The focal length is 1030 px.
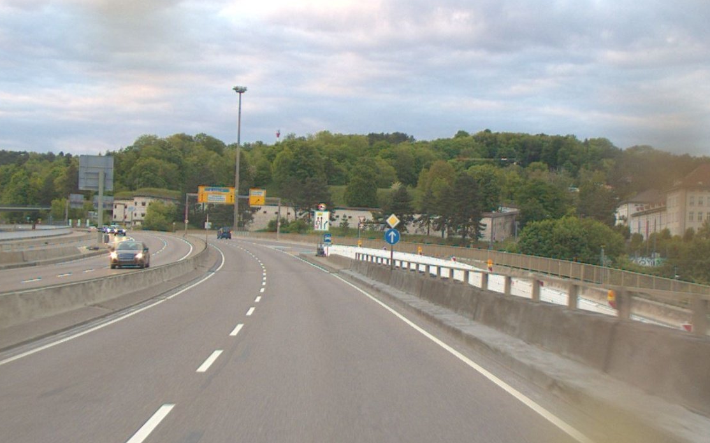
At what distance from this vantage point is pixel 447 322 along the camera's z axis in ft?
68.7

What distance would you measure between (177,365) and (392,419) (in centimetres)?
520

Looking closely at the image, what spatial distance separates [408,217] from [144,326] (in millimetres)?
20127

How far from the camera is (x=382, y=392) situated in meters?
11.3

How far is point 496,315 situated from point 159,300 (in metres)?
14.0

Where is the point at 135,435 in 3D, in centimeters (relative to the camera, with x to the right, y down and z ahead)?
(-184, 170, 855)

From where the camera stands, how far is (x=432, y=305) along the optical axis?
84.0ft

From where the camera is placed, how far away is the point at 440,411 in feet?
32.9

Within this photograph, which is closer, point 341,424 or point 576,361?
point 341,424

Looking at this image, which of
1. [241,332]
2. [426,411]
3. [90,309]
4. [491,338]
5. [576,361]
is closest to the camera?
[426,411]

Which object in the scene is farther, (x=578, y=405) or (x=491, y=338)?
(x=491, y=338)

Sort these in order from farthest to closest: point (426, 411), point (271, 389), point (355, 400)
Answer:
point (271, 389) > point (355, 400) > point (426, 411)

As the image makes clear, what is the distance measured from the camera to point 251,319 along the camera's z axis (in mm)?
23102

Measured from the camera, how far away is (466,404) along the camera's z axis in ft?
34.8

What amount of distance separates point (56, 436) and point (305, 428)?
2.12m

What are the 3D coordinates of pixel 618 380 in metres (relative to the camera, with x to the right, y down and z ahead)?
(2.86, 1.65, 11.12)

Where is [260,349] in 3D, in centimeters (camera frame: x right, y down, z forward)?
(-149, 193, 1614)

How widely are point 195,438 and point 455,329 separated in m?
11.8

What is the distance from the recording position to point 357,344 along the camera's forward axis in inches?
680

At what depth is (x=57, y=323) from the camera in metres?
20.2

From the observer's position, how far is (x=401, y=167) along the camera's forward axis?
40.0 m

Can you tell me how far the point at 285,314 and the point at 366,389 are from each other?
13737mm

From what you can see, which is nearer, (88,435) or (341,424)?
(88,435)
